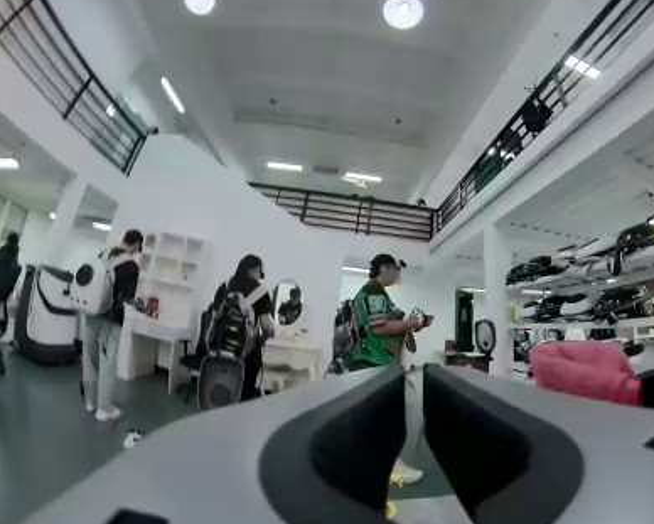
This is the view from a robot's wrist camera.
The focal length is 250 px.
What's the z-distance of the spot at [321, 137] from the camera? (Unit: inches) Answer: Close to 243.1 inches.
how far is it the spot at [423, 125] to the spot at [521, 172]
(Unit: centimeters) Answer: It comes to 403.9 centimeters.
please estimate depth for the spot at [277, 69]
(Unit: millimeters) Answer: Roughly 4513 millimeters from the viewpoint.
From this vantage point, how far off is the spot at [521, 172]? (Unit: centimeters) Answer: 190.3 centimeters, roughly.
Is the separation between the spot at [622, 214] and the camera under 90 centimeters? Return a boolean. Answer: false
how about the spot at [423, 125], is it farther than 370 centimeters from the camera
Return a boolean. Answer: true
